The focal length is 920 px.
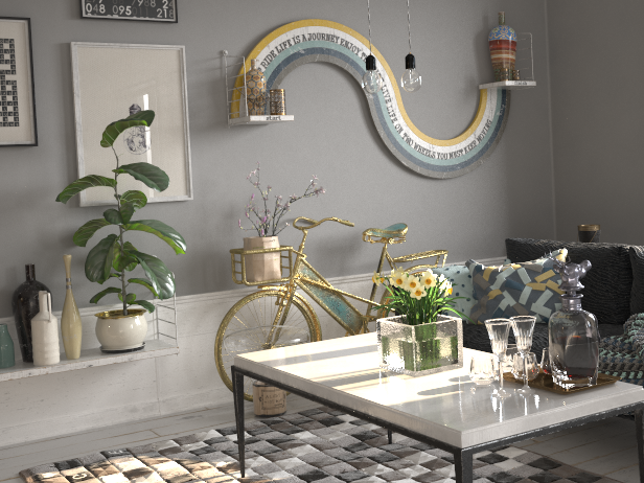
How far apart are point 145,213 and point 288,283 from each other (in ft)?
2.73

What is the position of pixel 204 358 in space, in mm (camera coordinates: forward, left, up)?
(4984, 617, -613)

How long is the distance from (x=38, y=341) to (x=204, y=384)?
101 cm

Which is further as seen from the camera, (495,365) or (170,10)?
(170,10)

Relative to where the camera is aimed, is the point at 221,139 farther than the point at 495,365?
Yes

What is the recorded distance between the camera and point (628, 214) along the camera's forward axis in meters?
5.62

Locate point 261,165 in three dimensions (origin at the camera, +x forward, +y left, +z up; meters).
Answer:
(5.10, 0.33, 0.42)

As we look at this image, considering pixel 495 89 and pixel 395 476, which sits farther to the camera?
pixel 495 89

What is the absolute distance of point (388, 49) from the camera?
18.0ft

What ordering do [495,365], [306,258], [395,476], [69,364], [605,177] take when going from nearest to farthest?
[495,365], [395,476], [69,364], [306,258], [605,177]

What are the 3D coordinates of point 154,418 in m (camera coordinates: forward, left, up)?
(4.79, 0.84, -0.89)

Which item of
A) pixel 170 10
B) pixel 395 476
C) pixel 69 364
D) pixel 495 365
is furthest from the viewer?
pixel 170 10

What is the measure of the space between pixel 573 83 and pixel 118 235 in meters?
3.09

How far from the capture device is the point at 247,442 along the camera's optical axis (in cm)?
420

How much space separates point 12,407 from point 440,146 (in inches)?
111

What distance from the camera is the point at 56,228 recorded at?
4.58 m

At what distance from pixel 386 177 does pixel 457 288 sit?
1013 millimetres

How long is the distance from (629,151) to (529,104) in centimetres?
79

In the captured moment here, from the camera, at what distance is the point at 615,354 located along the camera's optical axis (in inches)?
145

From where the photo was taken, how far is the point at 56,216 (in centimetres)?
458

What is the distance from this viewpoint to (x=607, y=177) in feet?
18.8

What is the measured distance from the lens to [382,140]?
5.45 meters

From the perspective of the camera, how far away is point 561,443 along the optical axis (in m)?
3.92
